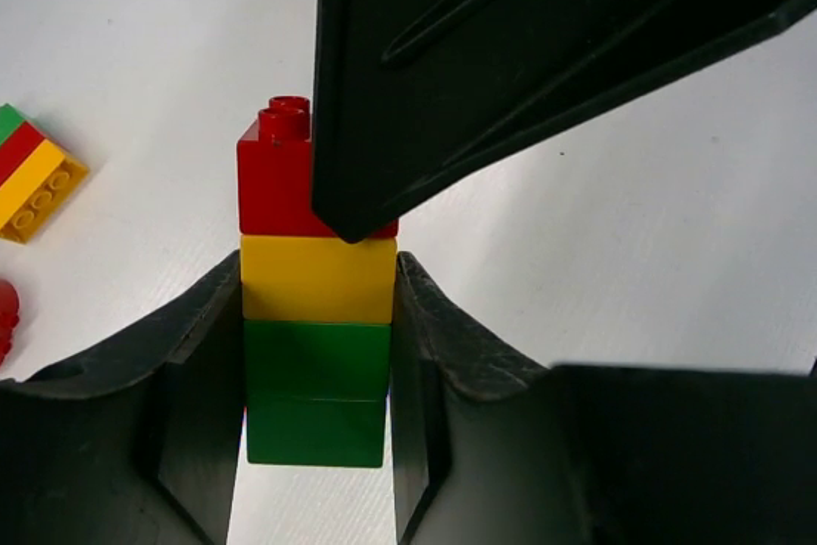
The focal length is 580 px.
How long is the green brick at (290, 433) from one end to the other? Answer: 0.031 metres
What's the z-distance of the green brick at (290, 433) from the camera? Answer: 0.131 metres
